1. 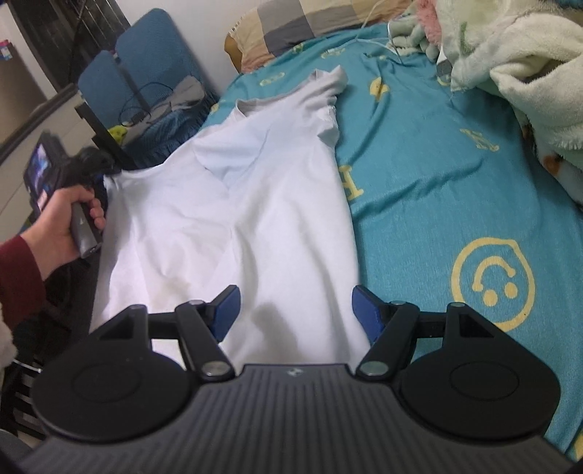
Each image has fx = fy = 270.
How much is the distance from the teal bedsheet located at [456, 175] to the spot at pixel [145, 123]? 1155 millimetres
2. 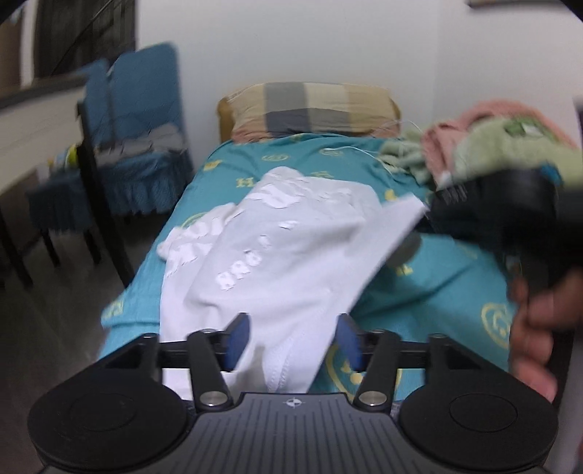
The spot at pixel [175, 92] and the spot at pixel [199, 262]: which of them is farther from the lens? the spot at pixel [175, 92]
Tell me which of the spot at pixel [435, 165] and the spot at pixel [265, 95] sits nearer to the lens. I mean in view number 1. the spot at pixel [435, 165]
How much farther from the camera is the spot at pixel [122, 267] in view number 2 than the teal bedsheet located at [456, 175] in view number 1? 595 millimetres
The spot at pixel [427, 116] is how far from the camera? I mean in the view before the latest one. 310 millimetres
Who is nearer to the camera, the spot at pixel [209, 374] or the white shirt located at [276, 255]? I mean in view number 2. the spot at pixel [209, 374]
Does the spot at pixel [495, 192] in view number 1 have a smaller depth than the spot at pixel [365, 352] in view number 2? nope
